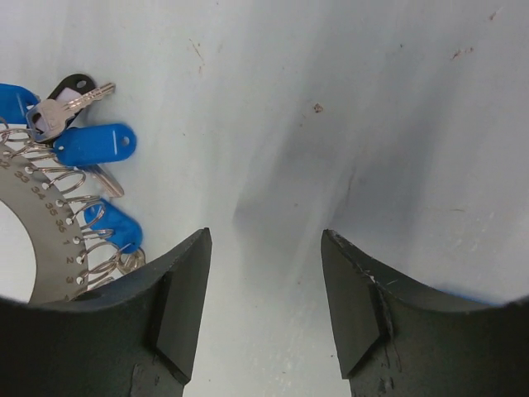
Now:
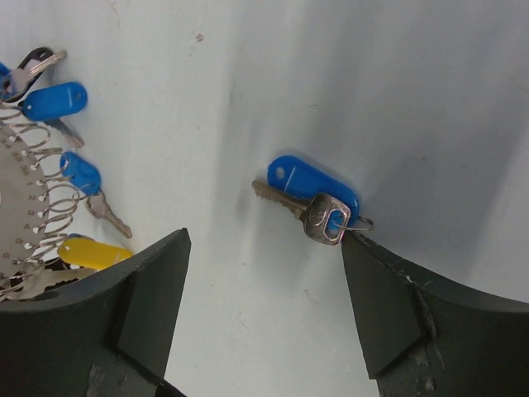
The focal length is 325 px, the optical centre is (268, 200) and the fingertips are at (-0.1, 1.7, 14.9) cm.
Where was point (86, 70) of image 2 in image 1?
[140, 112]
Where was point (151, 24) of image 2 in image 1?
[249, 79]
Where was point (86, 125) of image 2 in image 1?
[129, 174]
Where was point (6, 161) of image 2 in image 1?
[39, 215]
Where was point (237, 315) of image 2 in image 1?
out of view
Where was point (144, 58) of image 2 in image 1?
[230, 115]
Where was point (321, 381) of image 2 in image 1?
out of view
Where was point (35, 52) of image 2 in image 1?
[71, 79]
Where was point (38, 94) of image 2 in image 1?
[73, 134]
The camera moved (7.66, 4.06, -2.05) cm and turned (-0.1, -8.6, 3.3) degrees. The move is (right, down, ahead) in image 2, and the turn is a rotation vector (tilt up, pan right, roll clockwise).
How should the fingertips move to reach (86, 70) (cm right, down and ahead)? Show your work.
Same point in image 1: (140, 112)
Lens distortion: small
With the camera's turn undone = (140, 112) rotated by (0.1, 8.6, -3.3) degrees = (189, 121)
Shift in x = 189 - 86 = 103 px
Pixels from centre = 189 - 268 = -79 px
Depth = (focal length * move right - pixels from centre * move ahead) / shift = (325 * 7.66 - (-79) * (-2.05)) / 103 = (2489.5 - 161.95) / 103 = 2327.55 / 103 = 22.6 cm
Right of the camera ≈ -12.9 cm
Down from the camera ≈ -9.2 cm
From the fingertips = (right, down, depth) - fingertips = (-12.9, -9.2, 22.6) - (-0.1, 1.7, 14.9) = (-12.8, -10.9, 7.7) cm
Between the fingers? no
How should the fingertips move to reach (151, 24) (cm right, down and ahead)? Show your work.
Same point in image 1: (249, 79)
Lens distortion: small
With the camera's turn undone = (249, 79) rotated by (0.1, 8.6, -3.3) degrees = (291, 78)
Shift in x = 291 - 151 = 140 px
Pixels from centre = 291 - 268 = 23 px
Depth = (focal length * move right - pixels from centre * move ahead) / shift = (325 * 7.66 - 23 * (-2.05)) / 140 = (2489.5 - (-47.15)) / 140 = 2536.65 / 140 = 18.1 cm
Right of the camera ≈ -6.6 cm
Down from the camera ≈ -10.0 cm
From the fingertips = (right, down, depth) - fingertips = (-6.6, -10.0, 18.1) - (-0.1, 1.7, 14.9) = (-6.5, -11.7, 3.2) cm
Between the fingers? no
